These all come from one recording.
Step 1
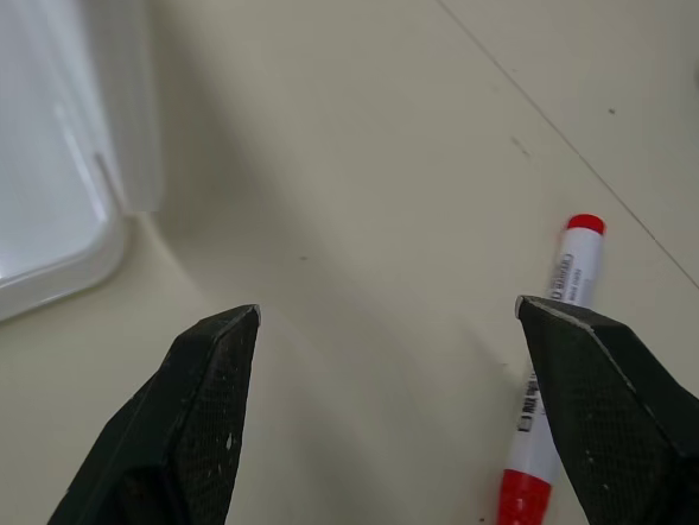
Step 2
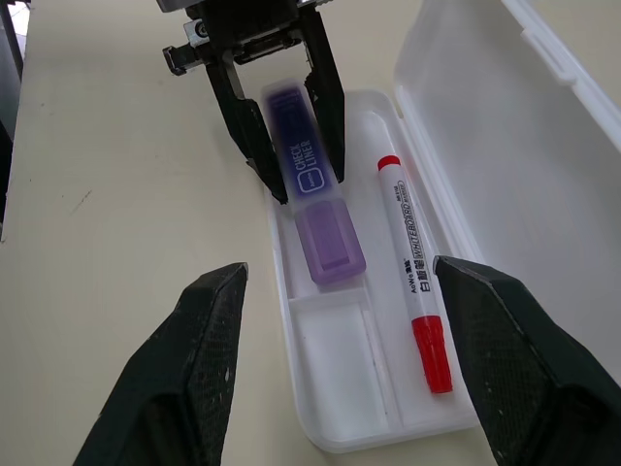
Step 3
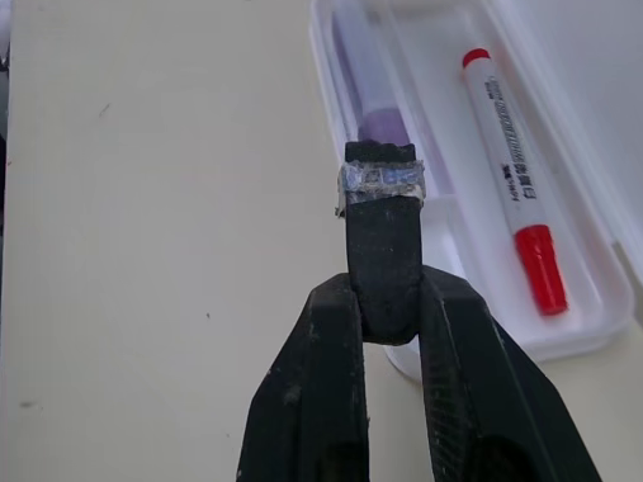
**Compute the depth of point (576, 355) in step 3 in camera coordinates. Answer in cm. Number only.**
16.9

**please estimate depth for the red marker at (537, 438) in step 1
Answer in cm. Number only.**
13.9

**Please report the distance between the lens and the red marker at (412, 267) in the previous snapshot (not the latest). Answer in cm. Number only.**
18.0

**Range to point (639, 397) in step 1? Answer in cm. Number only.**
6.3

